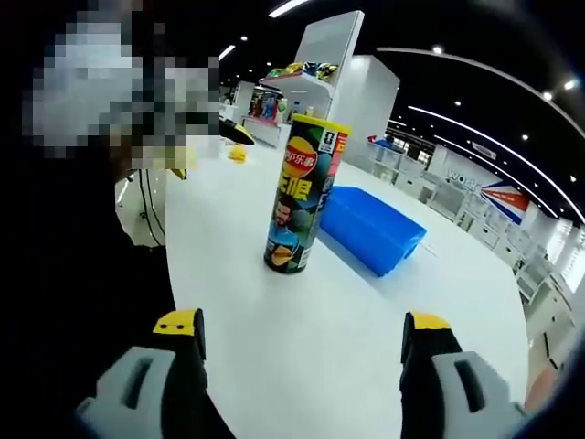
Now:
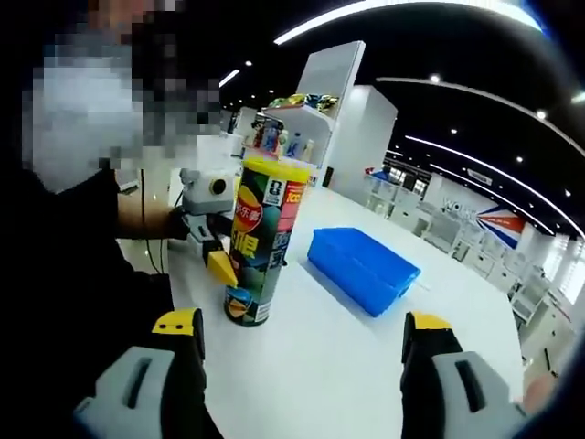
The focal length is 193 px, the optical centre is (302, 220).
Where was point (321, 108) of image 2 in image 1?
[320, 75]
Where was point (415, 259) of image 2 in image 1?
[421, 220]
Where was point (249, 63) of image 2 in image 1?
[244, 38]
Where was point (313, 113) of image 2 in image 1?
[313, 81]
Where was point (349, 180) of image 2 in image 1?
[352, 147]
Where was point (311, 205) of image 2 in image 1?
hidden
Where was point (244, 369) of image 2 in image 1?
[244, 334]
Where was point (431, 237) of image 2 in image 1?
[436, 205]
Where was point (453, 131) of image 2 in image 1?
[457, 103]
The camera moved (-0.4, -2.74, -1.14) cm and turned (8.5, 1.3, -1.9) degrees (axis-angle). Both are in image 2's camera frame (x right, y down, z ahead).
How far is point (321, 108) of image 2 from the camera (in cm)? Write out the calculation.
Match in image 1: (320, 75)
Lens distortion: too large to triangulate
Estimated depth ≈ 122.3 cm
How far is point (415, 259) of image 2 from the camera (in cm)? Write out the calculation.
Match in image 1: (421, 220)
Lens distortion: too large to triangulate
Estimated depth ≈ 66.5 cm
